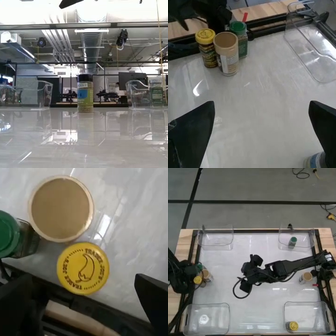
(1) left/right distance from the fingertips to the black frame rail at [73, 303]
Report lengths in centimeters.
Solution: 0.5 cm to the left
(2) In the gripper's own coordinates, how far up or down is the black frame rail at [73, 303] from its approach axis (centimeters)?
Solution: 9.4 cm down
(3) How much more must the gripper move forward for its fingers to be level with the black frame rail at [73, 303] (centimeters)?
Solution: 9.2 cm
